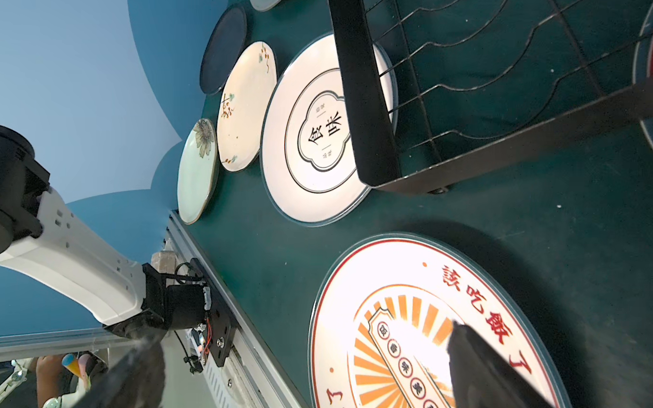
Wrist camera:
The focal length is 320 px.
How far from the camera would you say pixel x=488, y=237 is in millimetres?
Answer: 233
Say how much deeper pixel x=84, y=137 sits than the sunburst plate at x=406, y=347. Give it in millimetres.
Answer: 340
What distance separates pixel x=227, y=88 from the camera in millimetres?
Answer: 549
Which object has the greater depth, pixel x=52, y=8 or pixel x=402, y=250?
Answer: pixel x=52, y=8
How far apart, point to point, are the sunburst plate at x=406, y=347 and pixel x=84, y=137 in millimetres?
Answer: 693
